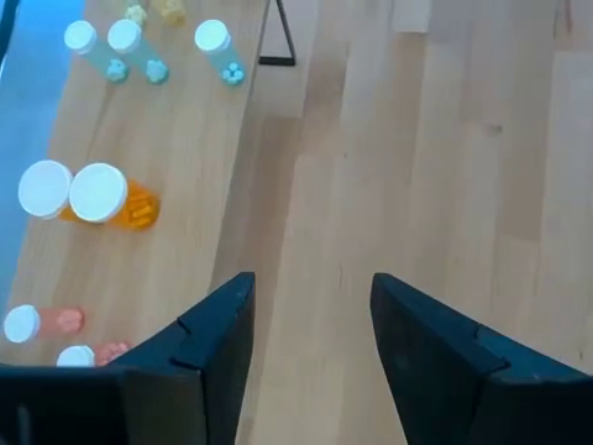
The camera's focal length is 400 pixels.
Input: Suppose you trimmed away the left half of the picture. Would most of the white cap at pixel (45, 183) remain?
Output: no
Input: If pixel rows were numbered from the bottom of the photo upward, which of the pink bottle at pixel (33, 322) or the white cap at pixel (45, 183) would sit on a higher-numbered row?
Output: the white cap
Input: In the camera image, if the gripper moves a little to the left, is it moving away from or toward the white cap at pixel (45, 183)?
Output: toward
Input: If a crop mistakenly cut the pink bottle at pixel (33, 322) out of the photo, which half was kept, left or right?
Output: right
